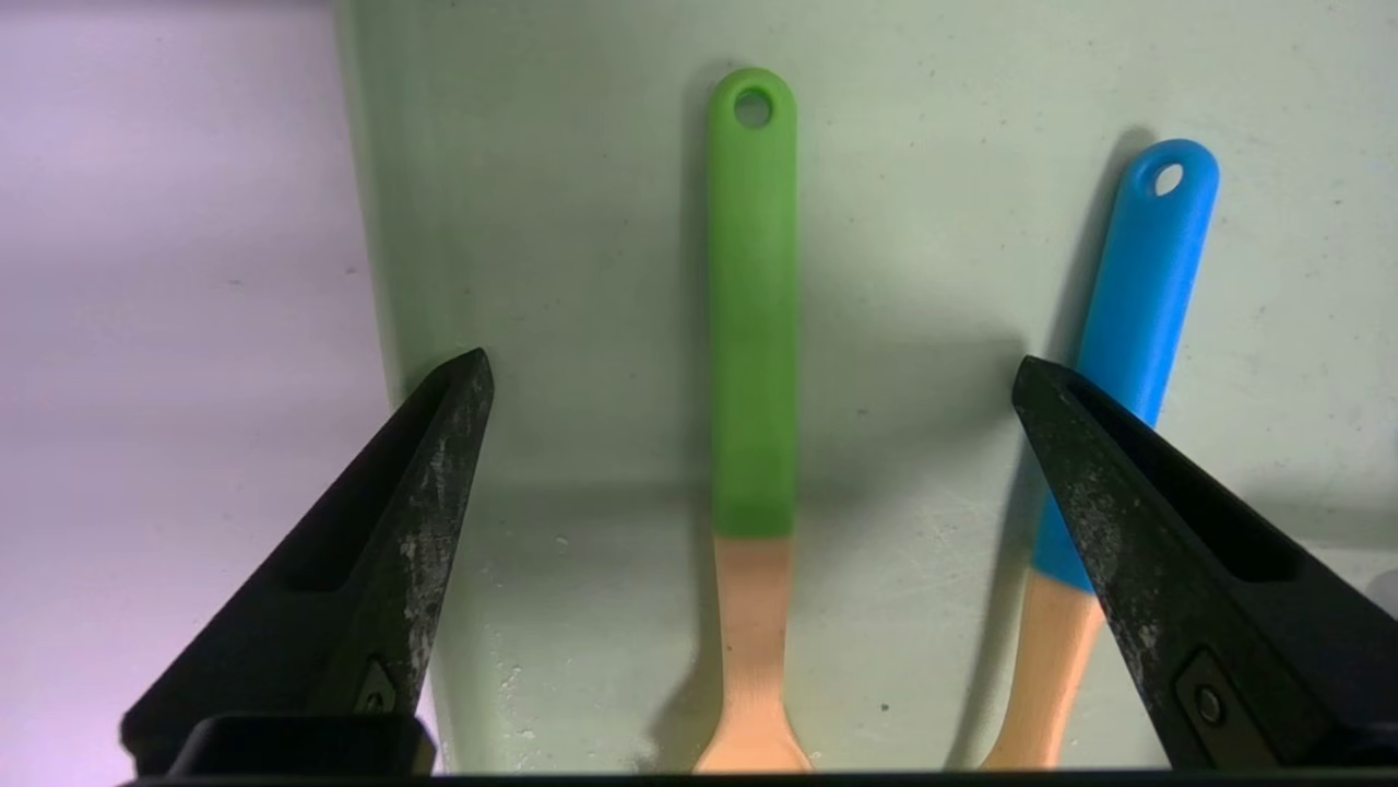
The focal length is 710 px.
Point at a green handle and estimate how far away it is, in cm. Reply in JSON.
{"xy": [749, 149], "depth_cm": 11.2}
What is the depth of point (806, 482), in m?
0.13
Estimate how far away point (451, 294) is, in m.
0.13
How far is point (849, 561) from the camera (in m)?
0.14
